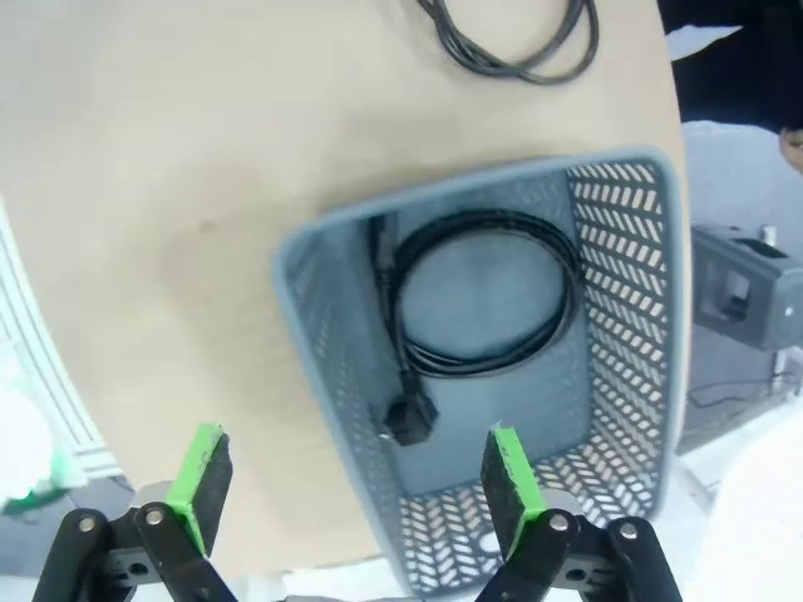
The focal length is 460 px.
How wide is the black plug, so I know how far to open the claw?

About 3.9 centimetres.

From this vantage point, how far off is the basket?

That's 40.3 centimetres.

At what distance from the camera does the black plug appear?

Approximately 36.1 centimetres.

